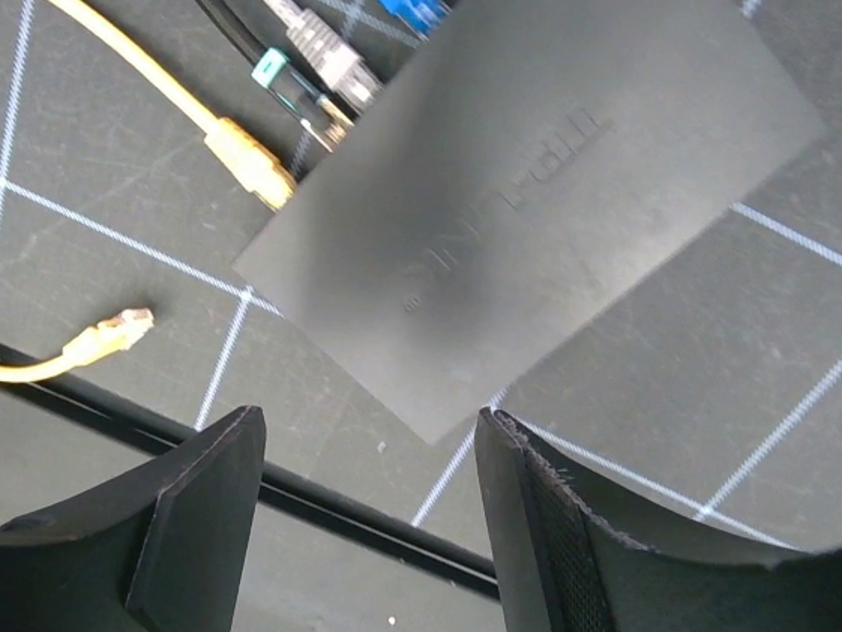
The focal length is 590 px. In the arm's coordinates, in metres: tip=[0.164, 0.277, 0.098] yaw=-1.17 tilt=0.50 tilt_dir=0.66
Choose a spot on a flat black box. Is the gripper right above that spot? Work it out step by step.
Flat black box: pixel (544, 186)
Going straight down, the gripper lands at: (395, 337)
Error right in the picture ≈ 0.045 m
Error up in the picture ≈ 0.053 m
Picture right, in the arm's axes = (cos(yaw), sin(yaw)) = (cos(-1.17), sin(-1.17)) = (0.390, -0.921)
Picture up, in the arm's axes = (-sin(yaw), cos(yaw)) = (0.921, 0.390)
Move = error right × picture right + error up × picture up = 0.045 × (0.390, -0.921) + 0.053 × (0.921, 0.390) = (0.066, -0.021) m
Goal = tip + move = (0.164, 0.277) + (0.066, -0.021) = (0.230, 0.256) m
Length of the move = √(0.066² + (-0.021)²) = 0.069 m
Lined up (within 0.02 m)? 0.069 ≥ 0.02, so no
